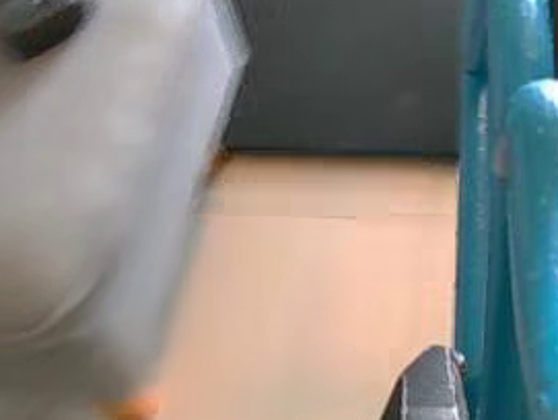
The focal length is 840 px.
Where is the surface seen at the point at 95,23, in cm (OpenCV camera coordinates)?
(-16.4, -17.1, 83.4)

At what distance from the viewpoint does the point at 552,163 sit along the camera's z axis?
0.068 metres

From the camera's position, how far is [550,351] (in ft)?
0.191

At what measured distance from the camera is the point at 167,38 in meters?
0.820

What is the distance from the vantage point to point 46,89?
79.1 centimetres

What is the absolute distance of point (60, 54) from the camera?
0.814 m

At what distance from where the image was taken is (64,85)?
792mm

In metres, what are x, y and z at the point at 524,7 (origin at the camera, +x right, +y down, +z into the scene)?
(0.028, -0.023, 0.093)

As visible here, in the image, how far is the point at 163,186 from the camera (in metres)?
0.789

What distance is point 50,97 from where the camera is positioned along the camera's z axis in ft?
2.568

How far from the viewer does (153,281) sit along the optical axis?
0.792 meters
